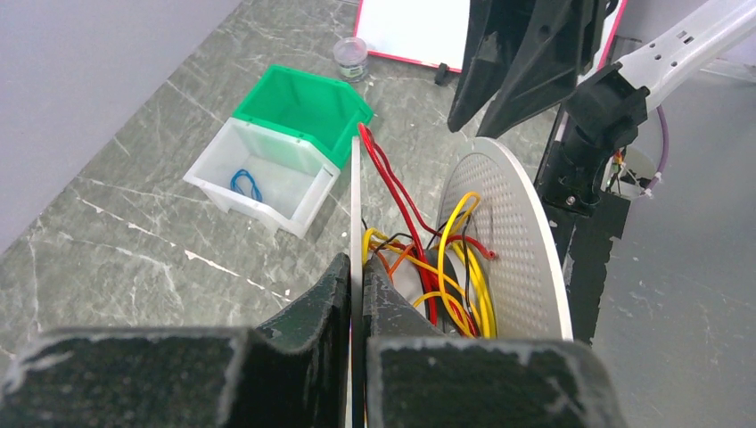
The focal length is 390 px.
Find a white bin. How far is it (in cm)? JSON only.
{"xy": [295, 174], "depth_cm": 61.4}
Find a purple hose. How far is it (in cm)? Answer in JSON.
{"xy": [665, 146], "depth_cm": 57.4}
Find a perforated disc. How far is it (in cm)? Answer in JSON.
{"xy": [510, 223], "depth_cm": 15.5}
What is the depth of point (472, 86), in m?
0.28
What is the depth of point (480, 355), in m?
0.03
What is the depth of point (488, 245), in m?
0.18
